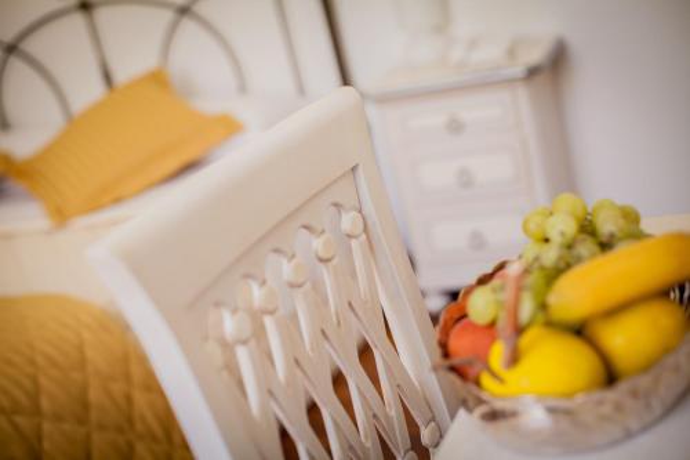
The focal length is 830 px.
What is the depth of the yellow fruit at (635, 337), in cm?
60.0
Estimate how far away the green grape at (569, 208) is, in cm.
74.0
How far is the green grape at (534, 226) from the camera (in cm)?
74.7
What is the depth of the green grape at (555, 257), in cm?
66.7
